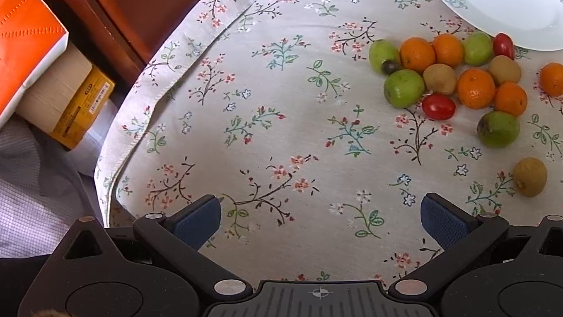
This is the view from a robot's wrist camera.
Input: Which side, left or right, should the arm veer to avoid clipping the green fruit at pixel (404, 85)?
Output: left
Input: Of left or right, which half of the picture lacks the green fruit at pixel (404, 85)?
Output: left
